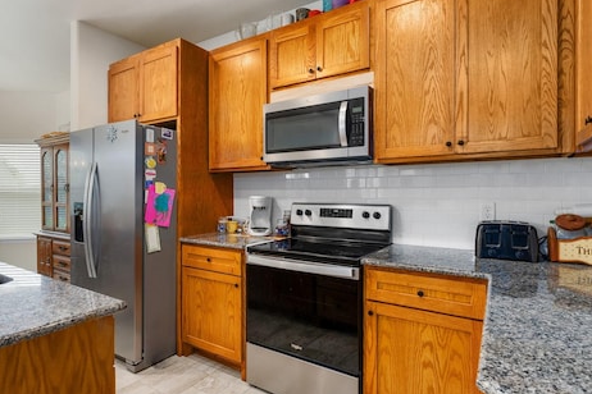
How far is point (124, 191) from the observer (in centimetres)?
239

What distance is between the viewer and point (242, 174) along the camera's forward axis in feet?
10.1

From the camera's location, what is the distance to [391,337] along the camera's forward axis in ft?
5.79

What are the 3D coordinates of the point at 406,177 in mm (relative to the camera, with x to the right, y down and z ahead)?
(686, -117, 2366)

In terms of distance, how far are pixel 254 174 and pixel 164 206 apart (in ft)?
2.62

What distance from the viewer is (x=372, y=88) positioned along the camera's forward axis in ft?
7.12

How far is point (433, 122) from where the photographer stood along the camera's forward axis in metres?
2.00

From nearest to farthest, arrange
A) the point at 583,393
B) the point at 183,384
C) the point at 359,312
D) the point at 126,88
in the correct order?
the point at 583,393 < the point at 359,312 < the point at 183,384 < the point at 126,88

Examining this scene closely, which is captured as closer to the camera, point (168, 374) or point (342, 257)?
point (342, 257)

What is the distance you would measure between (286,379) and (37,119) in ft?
16.1

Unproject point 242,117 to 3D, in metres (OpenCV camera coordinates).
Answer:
(-0.40, -0.57, 2.65)

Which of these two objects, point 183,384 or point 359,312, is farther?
point 183,384

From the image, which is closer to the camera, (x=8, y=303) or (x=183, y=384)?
(x=8, y=303)

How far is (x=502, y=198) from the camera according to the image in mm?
2116

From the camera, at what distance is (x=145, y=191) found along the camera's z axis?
2.41 m

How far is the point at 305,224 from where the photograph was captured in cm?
262

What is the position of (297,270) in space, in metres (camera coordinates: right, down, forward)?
(0.00, 0.41, 2.00)

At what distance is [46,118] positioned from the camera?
478 centimetres

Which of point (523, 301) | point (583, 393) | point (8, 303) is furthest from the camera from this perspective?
point (523, 301)

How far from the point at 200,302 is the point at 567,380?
2.22 m

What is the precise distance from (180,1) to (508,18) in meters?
2.12

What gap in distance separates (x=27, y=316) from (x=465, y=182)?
2.18 meters

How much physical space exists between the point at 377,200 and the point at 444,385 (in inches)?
45.8
